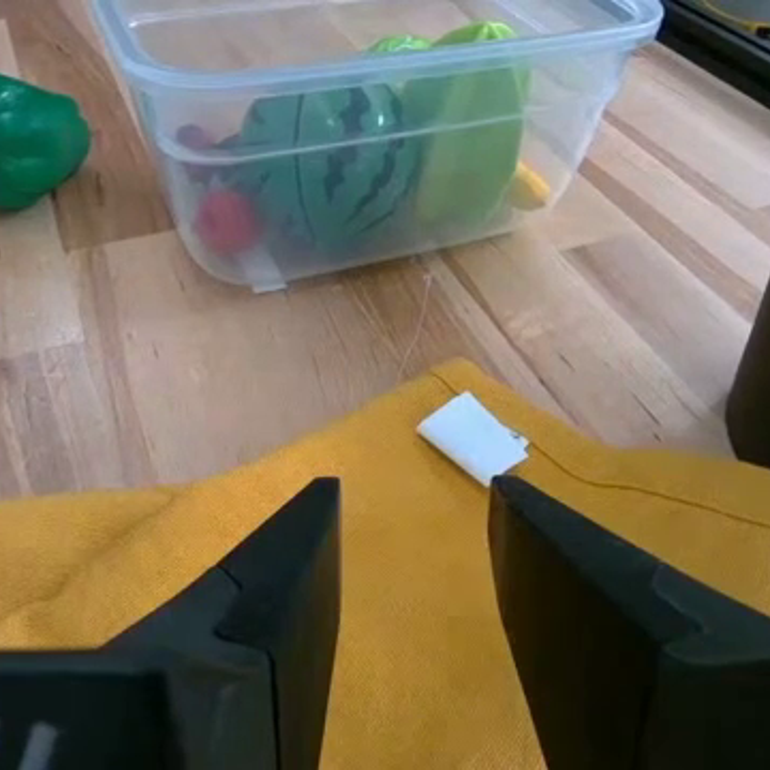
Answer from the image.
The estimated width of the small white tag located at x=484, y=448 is 0.025 m.
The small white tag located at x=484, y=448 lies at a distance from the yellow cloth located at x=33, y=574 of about 0.113 m.
